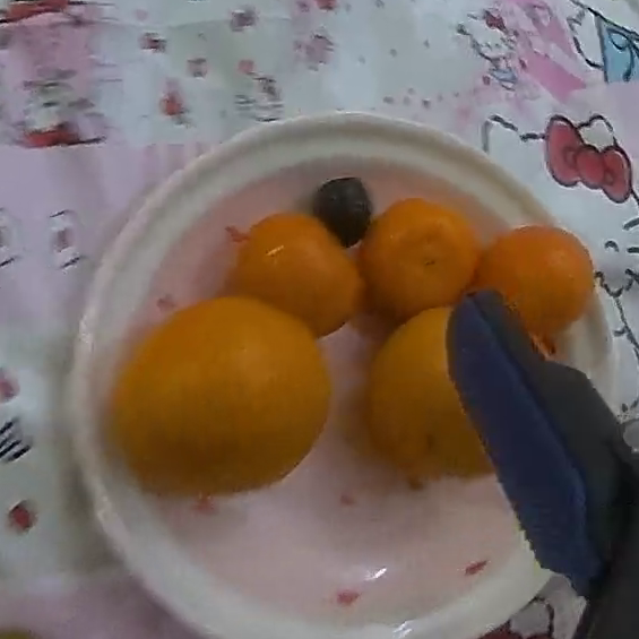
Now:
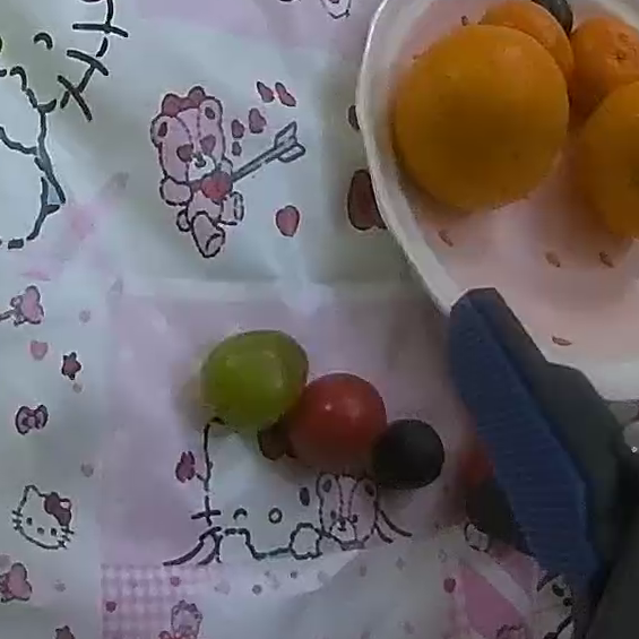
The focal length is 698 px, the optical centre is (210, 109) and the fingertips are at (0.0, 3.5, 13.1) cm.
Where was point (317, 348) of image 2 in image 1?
[66, 636]
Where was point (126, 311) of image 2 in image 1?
out of view
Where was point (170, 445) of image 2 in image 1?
out of view
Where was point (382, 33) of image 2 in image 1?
[111, 294]
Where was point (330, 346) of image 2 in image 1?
[84, 627]
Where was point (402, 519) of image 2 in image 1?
out of view
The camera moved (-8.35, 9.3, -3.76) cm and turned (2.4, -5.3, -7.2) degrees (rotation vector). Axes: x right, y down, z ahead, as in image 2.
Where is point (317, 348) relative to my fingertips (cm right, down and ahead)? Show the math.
In image 1: (66, 636)
Lens distortion: too large to triangulate
Depth ~ 21.1 cm
Right of the camera ~ 3.4 cm
Down from the camera ~ 7.6 cm
Offset = (right, down, depth) - fingertips = (3.4, 7.6, 21.1) - (0.0, 3.5, 13.1) = (3.4, 4.1, 8.0) cm
Is that point where the fingertips would close? no
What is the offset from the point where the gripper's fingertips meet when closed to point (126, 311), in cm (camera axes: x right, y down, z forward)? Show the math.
In image 1: out of view, so can't triangulate
Depth ~ 20.1 cm
Right of the camera ~ -2.5 cm
Down from the camera ~ 6.0 cm
Offset = (right, down, depth) - fingertips = (-2.5, 6.0, 20.1) - (0.0, 3.5, 13.1) = (-2.5, 2.5, 7.0) cm
Is that point where the fingertips would close? no
